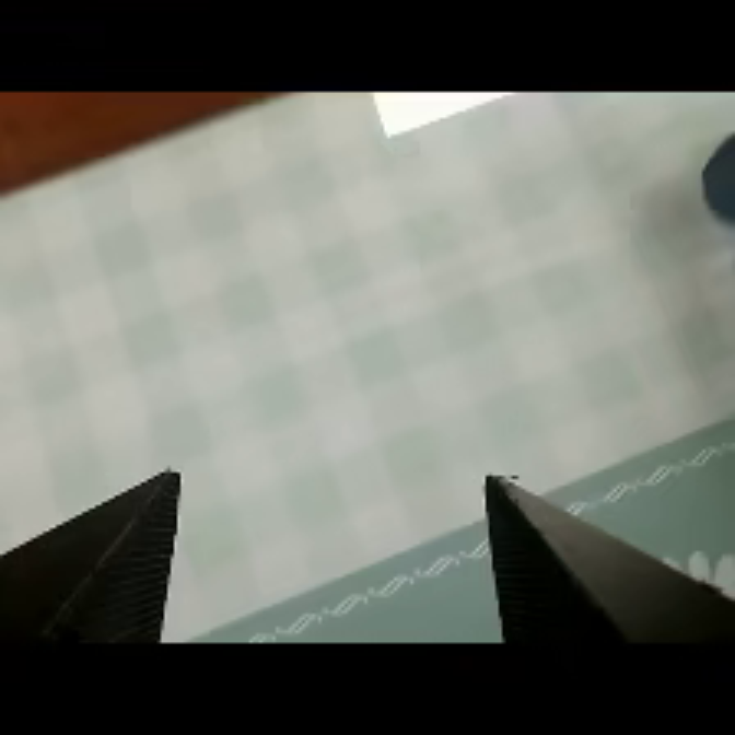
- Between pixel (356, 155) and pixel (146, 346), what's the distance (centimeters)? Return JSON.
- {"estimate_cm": 21.8}
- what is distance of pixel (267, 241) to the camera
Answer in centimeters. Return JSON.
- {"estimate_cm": 60.1}
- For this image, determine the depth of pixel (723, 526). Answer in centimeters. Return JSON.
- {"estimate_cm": 54.9}
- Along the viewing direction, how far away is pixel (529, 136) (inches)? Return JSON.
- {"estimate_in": 24.1}
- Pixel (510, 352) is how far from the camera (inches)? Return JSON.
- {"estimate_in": 22.9}
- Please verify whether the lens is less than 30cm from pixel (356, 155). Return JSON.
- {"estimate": false}
